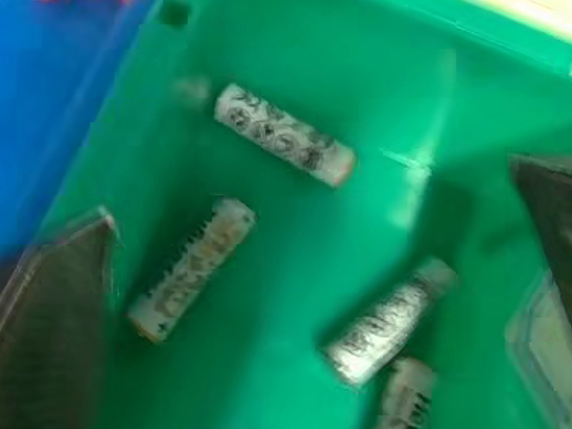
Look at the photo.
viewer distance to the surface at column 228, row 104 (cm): 19.9
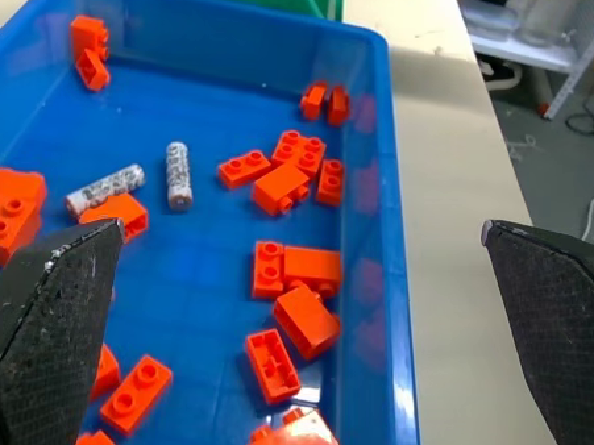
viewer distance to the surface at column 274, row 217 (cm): 30.2
